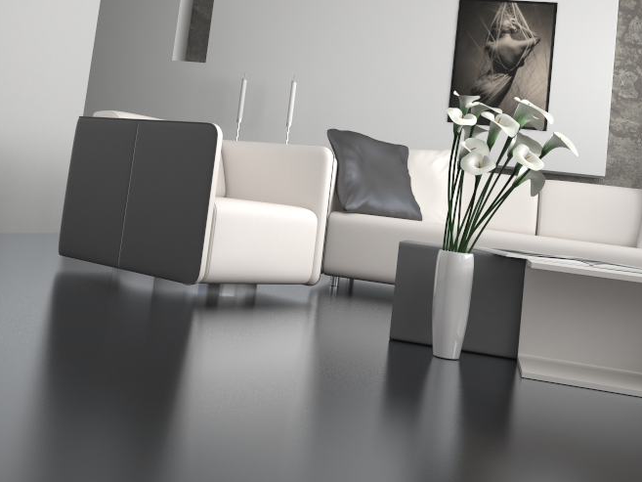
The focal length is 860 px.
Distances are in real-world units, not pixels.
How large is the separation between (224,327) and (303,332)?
0.26 meters

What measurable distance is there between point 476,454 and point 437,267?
107cm

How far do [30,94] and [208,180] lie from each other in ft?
8.27

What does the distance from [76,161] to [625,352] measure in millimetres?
2303

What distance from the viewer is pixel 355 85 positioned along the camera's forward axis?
22.6ft

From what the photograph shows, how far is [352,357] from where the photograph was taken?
8.03 ft

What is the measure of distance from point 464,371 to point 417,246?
0.51 metres

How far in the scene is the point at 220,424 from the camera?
5.14 ft

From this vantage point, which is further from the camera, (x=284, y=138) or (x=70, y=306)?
(x=284, y=138)

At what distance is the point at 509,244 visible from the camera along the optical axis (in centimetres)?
428

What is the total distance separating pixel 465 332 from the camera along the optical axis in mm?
2833

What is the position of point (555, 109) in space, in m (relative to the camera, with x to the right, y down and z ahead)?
(1.78, -1.00, 6.56)

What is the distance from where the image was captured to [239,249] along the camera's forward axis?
3.39m

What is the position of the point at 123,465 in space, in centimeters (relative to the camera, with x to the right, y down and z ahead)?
(-28, 32, 128)

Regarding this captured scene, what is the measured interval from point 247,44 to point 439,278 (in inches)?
192

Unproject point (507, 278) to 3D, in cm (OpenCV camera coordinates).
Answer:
(59, 11, 280)

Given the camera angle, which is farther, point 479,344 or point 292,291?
point 292,291

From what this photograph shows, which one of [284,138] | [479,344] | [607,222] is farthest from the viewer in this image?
[284,138]

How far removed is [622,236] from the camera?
15.5 feet

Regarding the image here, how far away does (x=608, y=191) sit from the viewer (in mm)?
4828

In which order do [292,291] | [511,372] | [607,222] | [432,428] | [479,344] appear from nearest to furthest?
1. [432,428]
2. [511,372]
3. [479,344]
4. [292,291]
5. [607,222]

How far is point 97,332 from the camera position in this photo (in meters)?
2.29

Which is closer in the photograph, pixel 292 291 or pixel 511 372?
pixel 511 372
